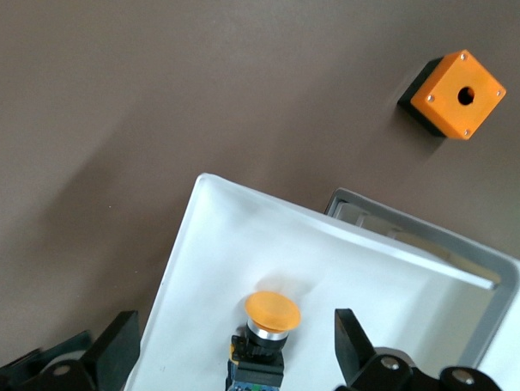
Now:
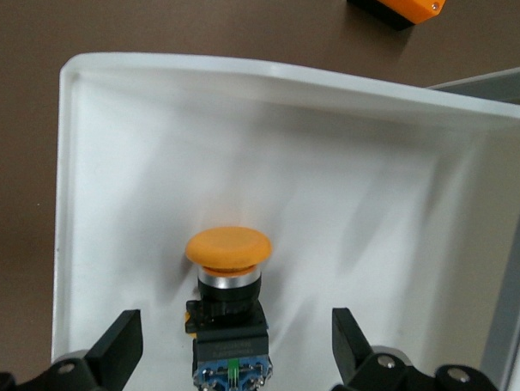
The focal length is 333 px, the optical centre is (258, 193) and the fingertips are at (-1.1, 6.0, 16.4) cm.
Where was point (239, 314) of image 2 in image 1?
[268, 357]
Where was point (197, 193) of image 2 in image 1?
[258, 264]
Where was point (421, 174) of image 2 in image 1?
[415, 285]
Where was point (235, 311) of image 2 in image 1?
[267, 354]
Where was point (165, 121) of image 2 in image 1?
[249, 217]
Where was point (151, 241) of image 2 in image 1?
[222, 287]
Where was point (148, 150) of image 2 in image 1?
[234, 230]
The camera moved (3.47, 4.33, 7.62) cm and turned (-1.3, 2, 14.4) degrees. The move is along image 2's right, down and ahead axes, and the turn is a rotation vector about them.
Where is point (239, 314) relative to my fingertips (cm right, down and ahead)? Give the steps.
Match in image 1: (268, 357)
Lens distortion: small
Corrected for the turn = (268, 357) rotated by (1.3, -2, -14.4) degrees = (295, 341)
Parallax in x = 295 - 239 = 56 px
Pixels from centre = 295 - 258 = 37 px
Depth = (focal length × move right - pixels from centre × move ahead) / parallax = (333 × 3.47 - 37 × 7.62) / 56 = (1155.51 - 281.94) / 56 = 873.57 / 56 = 15.6 cm
Right of the camera = (x - centre x) × depth / focal length = (239 - 258) × 15.6 / 333 = -0.9 cm
Down from the camera = (y - centre y) × depth / focal length = (314 - 193) × 15.6 / 333 = 5.7 cm
Offset = (right, down, depth) - fingertips = (-0.9, 5.7, 15.6) - (-1.1, 6.0, 16.4) = (0.2, -0.3, -0.8) cm
Is that point where the fingertips would close? yes
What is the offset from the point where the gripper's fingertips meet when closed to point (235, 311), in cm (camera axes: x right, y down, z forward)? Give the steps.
Match in image 1: (267, 354)
Lens distortion: small
Corrected for the turn = (267, 354) rotated by (1.3, -2, -14.4) degrees = (294, 339)
Parallax in x = 294 - 235 = 59 px
Pixels from centre = 294 - 258 = 36 px
Depth = (focal length × move right - pixels from centre × move ahead) / parallax = (333 × 3.47 - 36 × 7.62) / 59 = (1155.51 - 274.32) / 59 = 881.19 / 59 = 14.9 cm
Right of the camera = (x - centre x) × depth / focal length = (235 - 258) × 14.9 / 333 = -1.0 cm
Down from the camera = (y - centre y) × depth / focal length = (311 - 193) × 14.9 / 333 = 5.3 cm
Offset = (right, down, depth) - fingertips = (-1.0, 5.3, 14.9) - (-1.1, 6.0, 16.4) = (0.1, -0.7, -1.5) cm
Is that point where the fingertips would close? yes
